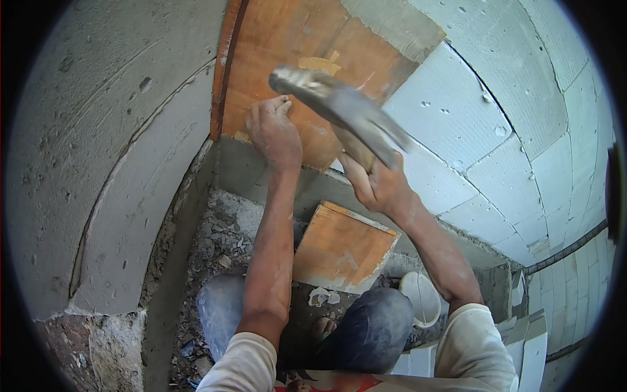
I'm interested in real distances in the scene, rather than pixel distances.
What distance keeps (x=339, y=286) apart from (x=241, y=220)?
0.446 m

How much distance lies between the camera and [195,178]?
402mm

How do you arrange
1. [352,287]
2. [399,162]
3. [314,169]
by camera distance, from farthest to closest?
[352,287], [314,169], [399,162]

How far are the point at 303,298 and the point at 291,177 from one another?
51.5 cm

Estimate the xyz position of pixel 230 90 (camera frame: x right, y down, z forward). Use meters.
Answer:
(-0.170, -0.210, 0.341)

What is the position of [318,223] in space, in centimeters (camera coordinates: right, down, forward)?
(1.2, 9.2, 63.7)

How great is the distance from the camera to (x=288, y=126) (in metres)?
0.320

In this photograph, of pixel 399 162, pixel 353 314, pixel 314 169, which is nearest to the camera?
pixel 399 162

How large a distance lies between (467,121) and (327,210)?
47.7 centimetres

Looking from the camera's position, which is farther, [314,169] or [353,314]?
[314,169]

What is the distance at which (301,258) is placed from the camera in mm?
650

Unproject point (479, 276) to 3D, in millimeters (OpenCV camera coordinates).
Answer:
(1352, 673, 1128)

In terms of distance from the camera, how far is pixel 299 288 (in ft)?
2.196

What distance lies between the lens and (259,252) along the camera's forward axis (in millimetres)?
297

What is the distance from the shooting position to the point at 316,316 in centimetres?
63.7

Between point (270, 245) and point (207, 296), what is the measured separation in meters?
0.163

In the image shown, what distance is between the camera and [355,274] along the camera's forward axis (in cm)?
71.6

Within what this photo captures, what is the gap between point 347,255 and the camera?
27.20 inches

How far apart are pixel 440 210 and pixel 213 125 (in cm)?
71.4

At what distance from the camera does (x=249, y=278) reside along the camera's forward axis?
0.934ft

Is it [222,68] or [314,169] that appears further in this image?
[314,169]

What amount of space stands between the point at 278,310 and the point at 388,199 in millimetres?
236
